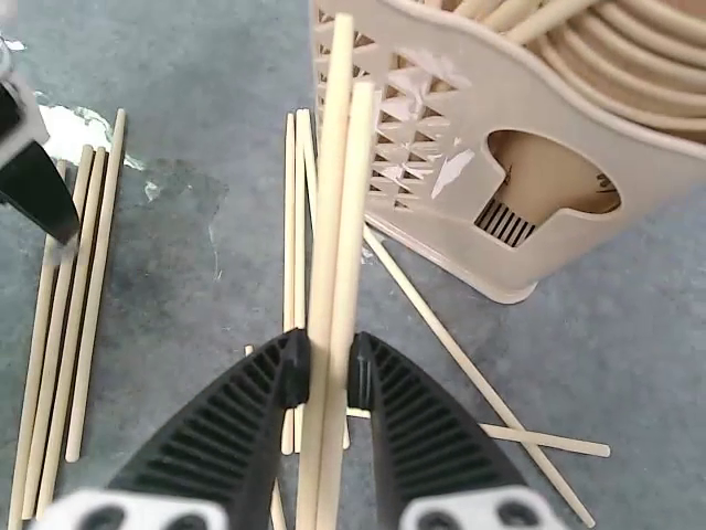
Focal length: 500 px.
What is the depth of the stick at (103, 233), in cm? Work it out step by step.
True size ≈ 19.9 cm
Edges: (70, 461), (122, 109)
Apparent size = √((122 - 70)² + (461 - 109)²) = 356 px
Distance from the camera = focal length · true size / apparent size = 500 · 19.9 / 356 = 27.9 cm
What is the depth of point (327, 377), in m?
0.131
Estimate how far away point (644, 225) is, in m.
0.307
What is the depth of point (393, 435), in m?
0.094
